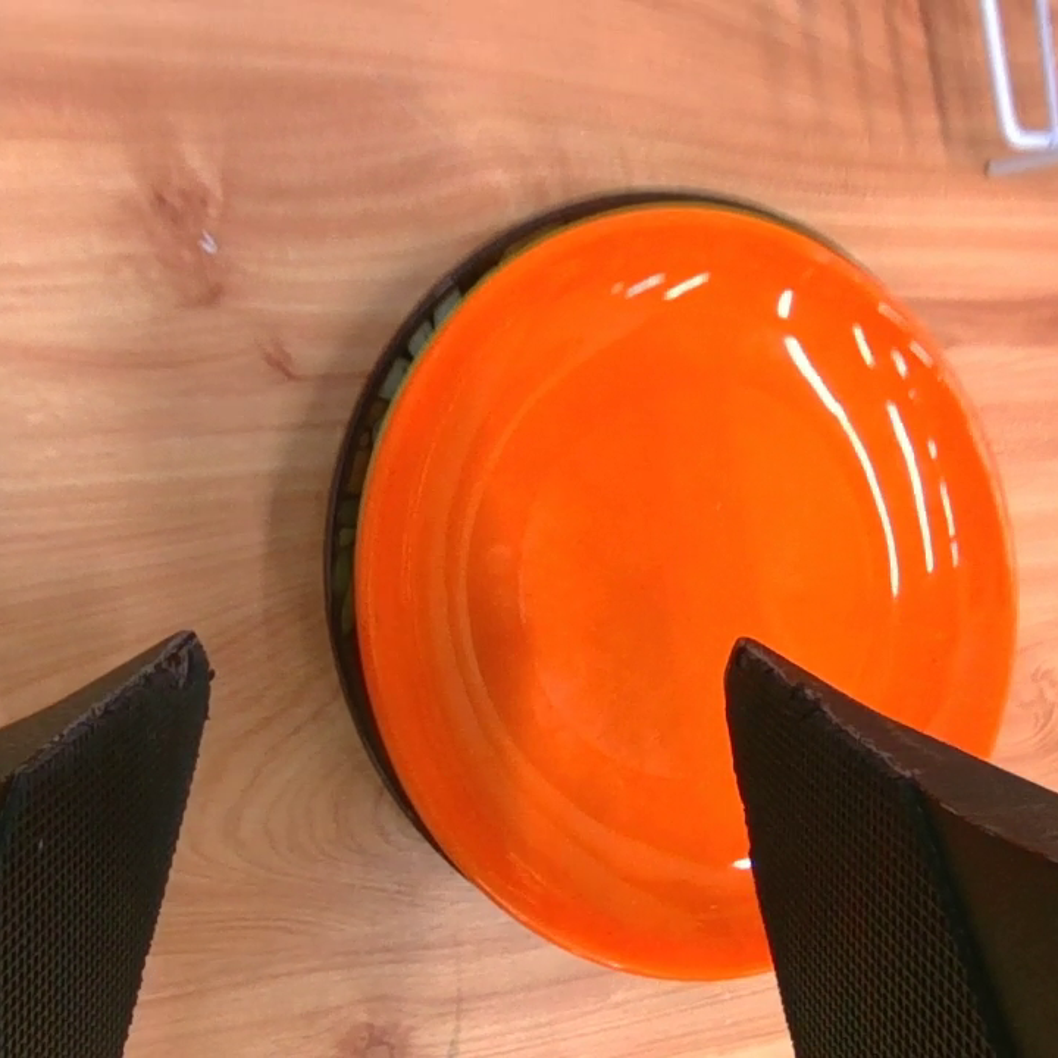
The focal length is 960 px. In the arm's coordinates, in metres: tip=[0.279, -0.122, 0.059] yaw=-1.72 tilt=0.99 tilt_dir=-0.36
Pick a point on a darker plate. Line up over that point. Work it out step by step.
Darker plate: pixel (350, 507)
Where the gripper would land: (419, 652)
Gap right in the picture ~ -0.013 m
Gap up in the picture ~ 0.026 m
Picture right, in the arm's axes = (cos(yaw), sin(yaw)) = (cos(-1.72), sin(-1.72)) = (-0.149, -0.989)
Picture up, in the arm's axes = (-sin(yaw), cos(yaw)) = (0.989, -0.149)
Move = gap right * picture right + gap up * picture up = -0.013 * (-0.149, -0.989) + 0.026 * (0.989, -0.149) = (0.028, 0.009) m
Target = tip + move = (0.279, -0.122) + (0.028, 0.009) = (0.307, -0.113) m
Distance to move = sqrt(0.028**2 + 0.009**2) = 0.029 m
Lined up before moving (within 0.02 m)? 0.029 >= 0.02, so no
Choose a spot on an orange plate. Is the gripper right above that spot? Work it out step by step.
Orange plate: pixel (685, 573)
Where the gripper would land: (419, 652)
Gap right in the picture ~ 0.064 m
Gap up in the picture ~ 0.017 m
Picture right, in the arm's axes = (cos(yaw), sin(yaw)) = (cos(-1.72), sin(-1.72)) = (-0.149, -0.989)
Picture up, in the arm's axes = (-sin(yaw), cos(yaw)) = (0.989, -0.149)
Move = gap right * picture right + gap up * picture up = 0.064 * (-0.149, -0.989) + 0.017 * (0.989, -0.149) = (0.007, -0.066) m
Target = tip + move = (0.279, -0.122) + (0.007, -0.066) = (0.286, -0.188) m
Distance to move = sqrt(0.007**2 + (-0.066)**2) = 0.066 m
Lined up (within 0.02 m)? 0.066 >= 0.02, so no
